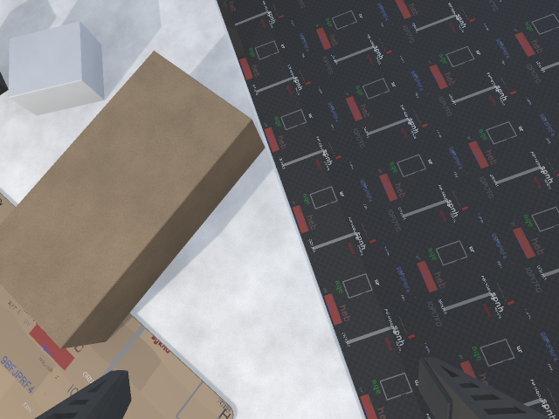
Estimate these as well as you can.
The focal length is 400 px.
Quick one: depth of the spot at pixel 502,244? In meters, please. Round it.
Its depth is about 1.12 m.
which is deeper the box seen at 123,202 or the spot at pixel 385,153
The spot at pixel 385,153, by depth.
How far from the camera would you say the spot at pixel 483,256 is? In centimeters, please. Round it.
Maybe 112 cm.
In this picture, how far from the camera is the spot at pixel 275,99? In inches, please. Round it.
52 in.
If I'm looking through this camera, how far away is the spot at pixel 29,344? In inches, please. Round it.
It's roughly 16 in from the lens.
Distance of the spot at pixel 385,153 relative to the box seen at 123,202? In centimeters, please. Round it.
Straight line: 102 cm.
